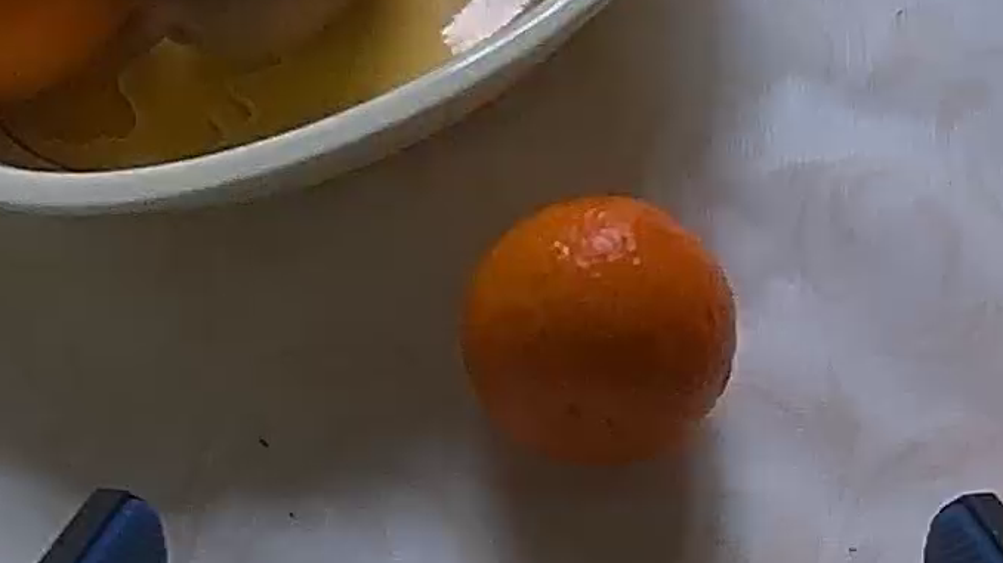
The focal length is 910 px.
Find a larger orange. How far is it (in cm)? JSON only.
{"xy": [598, 312], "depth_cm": 11.3}
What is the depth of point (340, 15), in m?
0.173
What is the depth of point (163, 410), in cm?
14.4
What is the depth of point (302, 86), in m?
0.166
